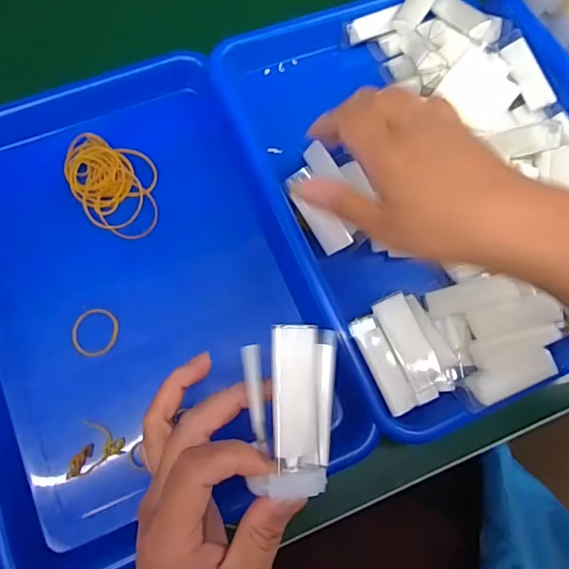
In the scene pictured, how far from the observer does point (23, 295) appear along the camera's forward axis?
0.314 meters

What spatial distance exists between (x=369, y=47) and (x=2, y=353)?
0.389 meters

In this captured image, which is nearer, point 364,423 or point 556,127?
point 364,423

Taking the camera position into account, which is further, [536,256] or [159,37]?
[159,37]

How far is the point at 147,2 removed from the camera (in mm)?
1272

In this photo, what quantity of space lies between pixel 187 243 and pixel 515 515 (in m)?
0.297

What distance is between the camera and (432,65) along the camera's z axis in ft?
1.192

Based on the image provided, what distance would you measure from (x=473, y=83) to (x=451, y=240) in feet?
0.670

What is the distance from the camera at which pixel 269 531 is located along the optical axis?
20.4 cm

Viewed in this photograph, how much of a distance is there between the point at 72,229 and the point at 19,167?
2.59 inches

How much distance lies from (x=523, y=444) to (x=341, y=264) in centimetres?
46.6

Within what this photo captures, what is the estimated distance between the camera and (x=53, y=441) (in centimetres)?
29.7

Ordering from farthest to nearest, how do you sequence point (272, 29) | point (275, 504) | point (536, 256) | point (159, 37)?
point (159, 37)
point (272, 29)
point (536, 256)
point (275, 504)

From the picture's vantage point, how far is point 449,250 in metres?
0.232

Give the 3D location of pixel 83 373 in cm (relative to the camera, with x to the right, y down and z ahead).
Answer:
(-14.2, 6.2, 31.3)

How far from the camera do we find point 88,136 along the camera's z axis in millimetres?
344

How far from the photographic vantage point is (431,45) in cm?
38.1

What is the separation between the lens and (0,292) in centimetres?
31.0

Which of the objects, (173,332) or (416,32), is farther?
(416,32)

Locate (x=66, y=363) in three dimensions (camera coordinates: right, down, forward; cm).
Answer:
(-15.5, 5.5, 31.2)

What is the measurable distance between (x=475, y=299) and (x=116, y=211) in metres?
0.268

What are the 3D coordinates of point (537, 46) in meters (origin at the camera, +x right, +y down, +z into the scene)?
(0.192, -0.184, 0.372)

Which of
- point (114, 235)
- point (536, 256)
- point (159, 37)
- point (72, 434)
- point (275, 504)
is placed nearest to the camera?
point (275, 504)
